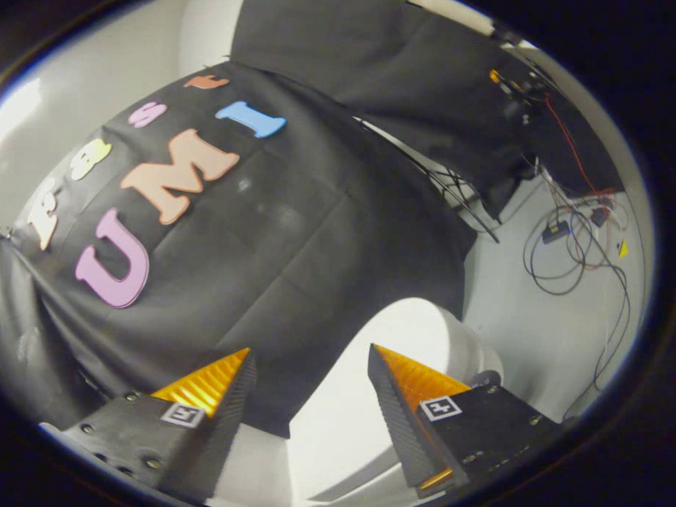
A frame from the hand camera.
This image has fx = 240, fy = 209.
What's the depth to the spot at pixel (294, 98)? That's 87.7 centimeters.
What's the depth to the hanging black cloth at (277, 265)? That's 68.4 centimeters.
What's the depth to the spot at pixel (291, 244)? That's 71.1 centimeters.
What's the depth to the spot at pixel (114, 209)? That's 55.1 centimeters.
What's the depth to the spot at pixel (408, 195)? That's 91.3 centimeters.
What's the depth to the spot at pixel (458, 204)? That's 109.4 centimeters.
